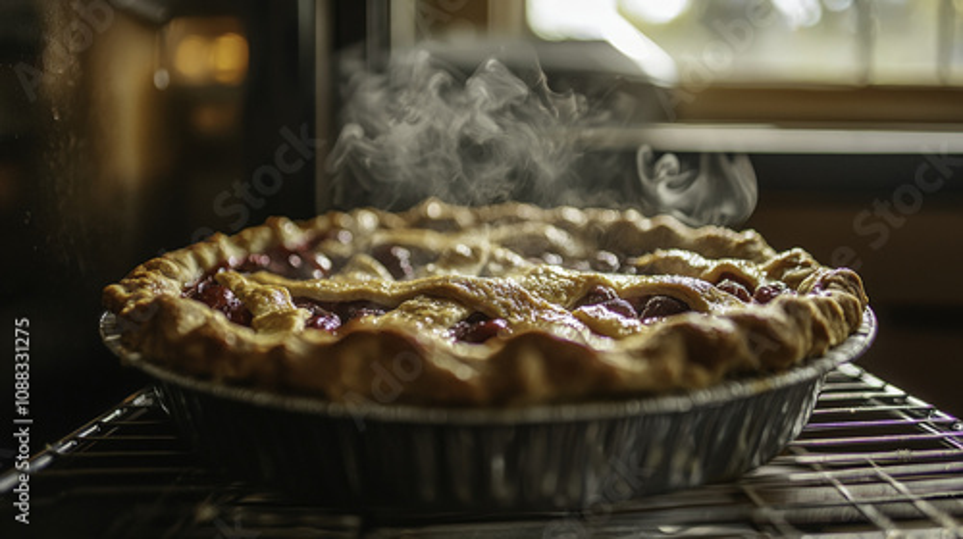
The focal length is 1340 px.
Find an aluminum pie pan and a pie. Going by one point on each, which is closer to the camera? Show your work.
Aluminum pie pan: at (494, 441), depth ~ 38.0 cm
Pie: at (480, 305), depth ~ 45.9 cm
Comparison: 38.0 < 45.9
Answer: aluminum pie pan
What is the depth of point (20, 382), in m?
0.44
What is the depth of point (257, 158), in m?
0.68
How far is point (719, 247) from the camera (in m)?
0.60
